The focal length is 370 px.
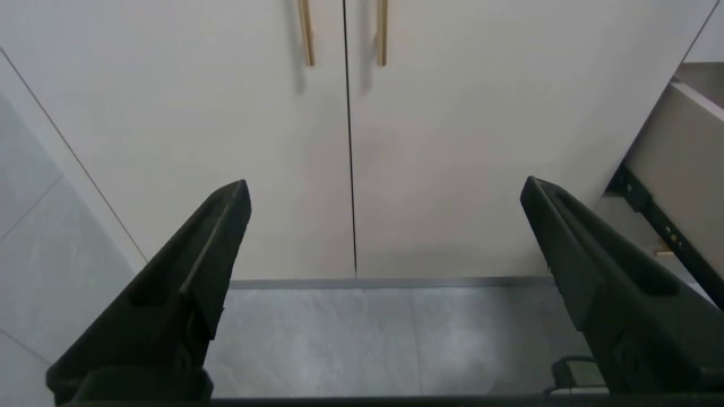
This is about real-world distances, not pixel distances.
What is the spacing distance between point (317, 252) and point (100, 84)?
1.420 feet

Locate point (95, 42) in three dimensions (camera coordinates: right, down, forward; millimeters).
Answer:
(-311, -193, 419)

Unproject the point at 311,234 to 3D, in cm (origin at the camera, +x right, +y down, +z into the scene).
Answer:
(-9.4, 4.8, 67.8)

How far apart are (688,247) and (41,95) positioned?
0.869 m

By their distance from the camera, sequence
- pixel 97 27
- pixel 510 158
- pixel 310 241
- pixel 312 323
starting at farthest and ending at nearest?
1. pixel 312 323
2. pixel 310 241
3. pixel 510 158
4. pixel 97 27

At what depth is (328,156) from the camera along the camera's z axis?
1.810 ft

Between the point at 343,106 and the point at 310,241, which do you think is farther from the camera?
the point at 310,241

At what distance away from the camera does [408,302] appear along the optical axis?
2.863 ft

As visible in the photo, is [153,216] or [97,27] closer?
[97,27]

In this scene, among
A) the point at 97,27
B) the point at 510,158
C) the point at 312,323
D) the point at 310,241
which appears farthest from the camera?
the point at 312,323

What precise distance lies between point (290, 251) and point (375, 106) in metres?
0.346

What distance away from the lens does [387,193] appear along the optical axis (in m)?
0.610

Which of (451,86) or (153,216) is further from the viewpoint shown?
(153,216)

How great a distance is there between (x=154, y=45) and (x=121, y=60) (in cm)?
4.8

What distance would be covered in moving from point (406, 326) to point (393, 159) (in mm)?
441

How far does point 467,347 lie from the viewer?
79.6 centimetres

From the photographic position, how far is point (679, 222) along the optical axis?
491mm

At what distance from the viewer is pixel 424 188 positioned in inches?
23.75

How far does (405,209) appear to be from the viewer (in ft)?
2.099

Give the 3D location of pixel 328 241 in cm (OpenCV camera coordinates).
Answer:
(-6.4, 6.2, 69.4)

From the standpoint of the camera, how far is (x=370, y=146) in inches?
21.31

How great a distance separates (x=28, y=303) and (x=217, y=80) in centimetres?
40.1

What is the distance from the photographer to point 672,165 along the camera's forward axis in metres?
0.493
